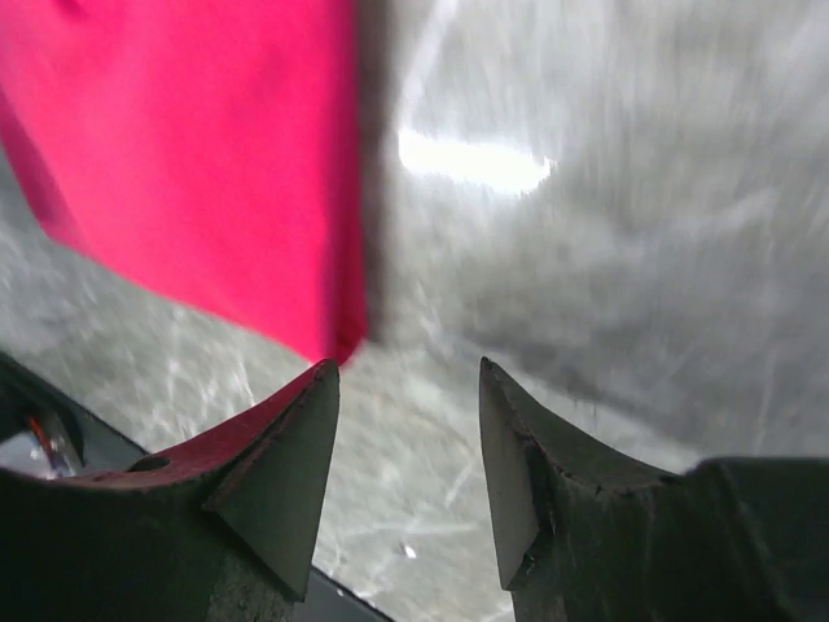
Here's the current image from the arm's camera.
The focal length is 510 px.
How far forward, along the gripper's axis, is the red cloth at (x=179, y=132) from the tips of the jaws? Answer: 5.8cm
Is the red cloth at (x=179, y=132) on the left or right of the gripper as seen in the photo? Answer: left
